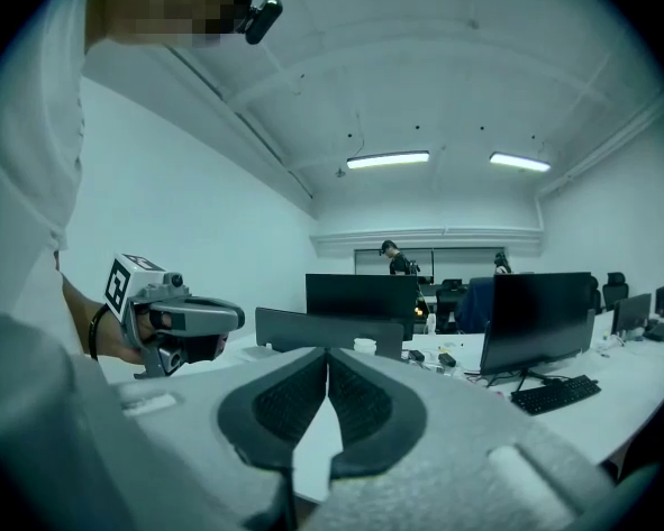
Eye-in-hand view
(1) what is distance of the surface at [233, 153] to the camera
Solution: Approximately 1.81 meters.
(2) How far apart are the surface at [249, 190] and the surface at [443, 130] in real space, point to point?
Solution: Approximately 3.18 meters.
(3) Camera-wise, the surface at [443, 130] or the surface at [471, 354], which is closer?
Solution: The surface at [471, 354].
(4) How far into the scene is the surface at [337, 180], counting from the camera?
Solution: Approximately 3.65 meters.
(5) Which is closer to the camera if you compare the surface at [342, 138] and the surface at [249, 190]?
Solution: The surface at [249, 190].
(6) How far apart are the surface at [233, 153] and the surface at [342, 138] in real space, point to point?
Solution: Approximately 1.78 meters.
